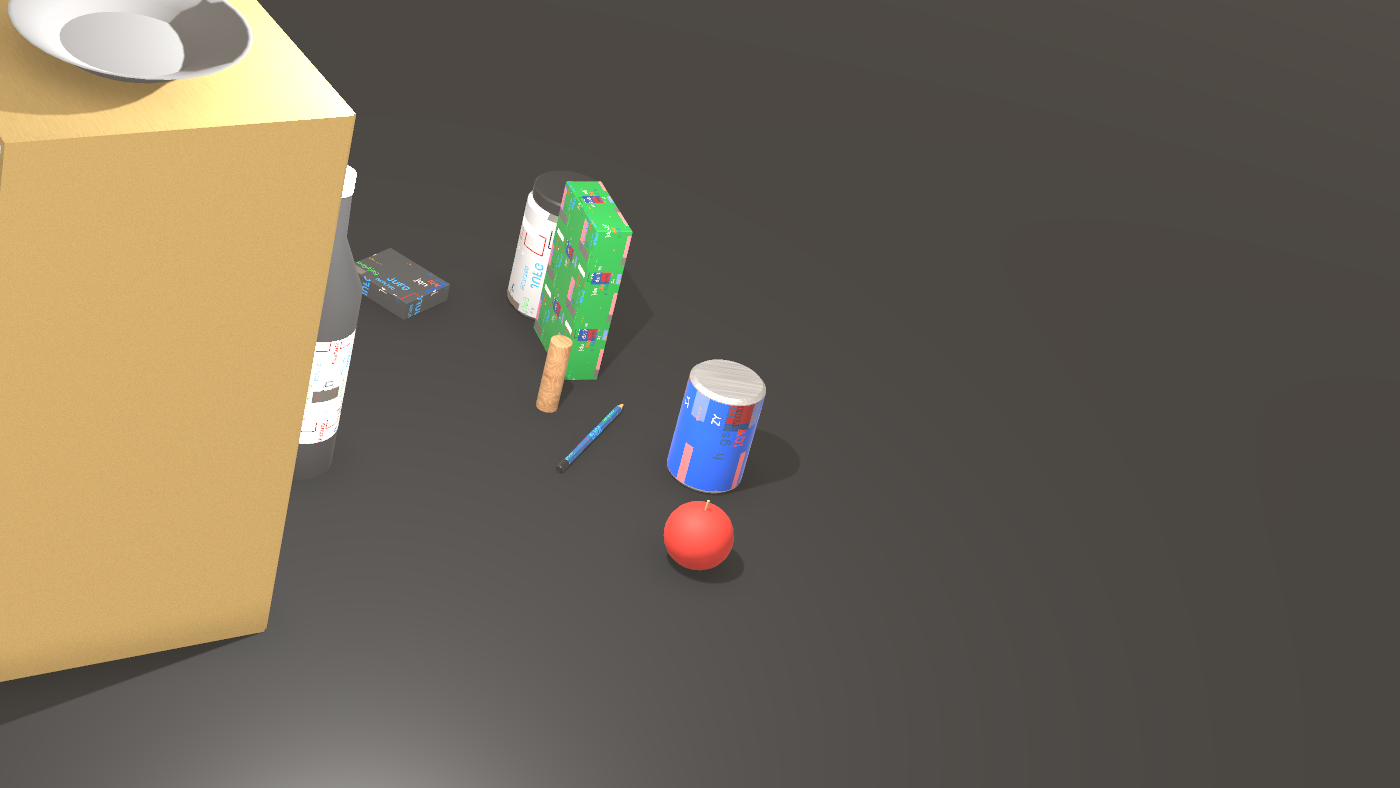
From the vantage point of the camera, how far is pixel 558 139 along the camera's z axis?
121.88 inches

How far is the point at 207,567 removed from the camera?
217.1cm

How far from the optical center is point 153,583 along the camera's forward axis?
2.150 meters

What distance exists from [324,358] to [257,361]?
294 millimetres

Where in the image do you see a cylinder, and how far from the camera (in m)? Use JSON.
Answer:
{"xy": [554, 373], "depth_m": 2.593}

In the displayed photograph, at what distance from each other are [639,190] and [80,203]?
1196 mm

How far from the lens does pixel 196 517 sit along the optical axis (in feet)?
7.000

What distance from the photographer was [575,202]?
8.623 ft

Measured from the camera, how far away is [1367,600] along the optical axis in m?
2.666

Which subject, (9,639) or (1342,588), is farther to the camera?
(1342,588)

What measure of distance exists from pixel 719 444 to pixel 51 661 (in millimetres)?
682

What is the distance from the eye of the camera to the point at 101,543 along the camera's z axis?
2097 millimetres

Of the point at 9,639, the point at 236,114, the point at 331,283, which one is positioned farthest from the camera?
the point at 331,283

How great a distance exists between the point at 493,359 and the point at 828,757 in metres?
0.614

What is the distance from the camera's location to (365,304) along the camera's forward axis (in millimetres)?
2708

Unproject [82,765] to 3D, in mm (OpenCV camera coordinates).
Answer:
(-475, 286, 2066)

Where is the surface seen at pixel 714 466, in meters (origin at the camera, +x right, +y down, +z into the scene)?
(0.014, 0.069, 2.543)

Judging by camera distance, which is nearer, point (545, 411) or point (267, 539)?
point (267, 539)

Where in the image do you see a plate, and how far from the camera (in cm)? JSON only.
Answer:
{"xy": [136, 36], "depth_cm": 200.7}
